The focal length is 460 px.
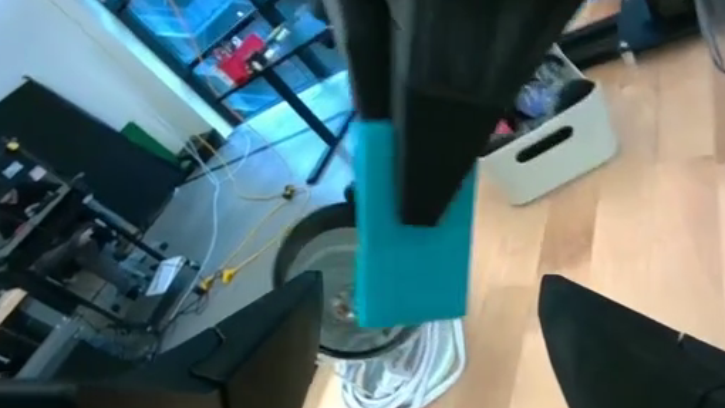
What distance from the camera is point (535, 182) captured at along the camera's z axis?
1.485 feet

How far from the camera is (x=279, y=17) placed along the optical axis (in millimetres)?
4094

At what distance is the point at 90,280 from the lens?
3.444m

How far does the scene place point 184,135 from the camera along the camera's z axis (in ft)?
16.994

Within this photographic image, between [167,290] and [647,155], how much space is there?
327.4 cm

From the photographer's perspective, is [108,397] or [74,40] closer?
[108,397]

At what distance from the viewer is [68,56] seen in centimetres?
457.0

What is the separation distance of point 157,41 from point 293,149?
2.261m

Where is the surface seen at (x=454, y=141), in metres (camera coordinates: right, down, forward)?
(0.024, -0.016, 0.118)

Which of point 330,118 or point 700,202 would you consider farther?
point 330,118

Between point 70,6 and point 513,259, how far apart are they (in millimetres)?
5319

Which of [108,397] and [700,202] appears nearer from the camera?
[108,397]

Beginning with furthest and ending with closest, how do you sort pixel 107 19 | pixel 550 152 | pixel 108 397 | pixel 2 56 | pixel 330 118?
pixel 107 19
pixel 2 56
pixel 330 118
pixel 550 152
pixel 108 397

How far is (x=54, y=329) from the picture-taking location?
2553 mm

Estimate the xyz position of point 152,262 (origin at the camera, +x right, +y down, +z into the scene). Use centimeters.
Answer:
(-161.0, 45.0, 360.8)

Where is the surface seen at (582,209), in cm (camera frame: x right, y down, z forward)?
(20.7, 0.5, 42.2)

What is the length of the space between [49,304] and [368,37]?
315.4 cm

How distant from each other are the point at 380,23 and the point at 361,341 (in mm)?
225

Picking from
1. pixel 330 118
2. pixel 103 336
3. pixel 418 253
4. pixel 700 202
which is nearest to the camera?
pixel 418 253

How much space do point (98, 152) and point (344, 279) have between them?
482.6 cm

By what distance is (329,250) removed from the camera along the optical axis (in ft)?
1.230

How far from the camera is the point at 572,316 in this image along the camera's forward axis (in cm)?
8.7

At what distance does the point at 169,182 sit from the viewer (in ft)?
15.984
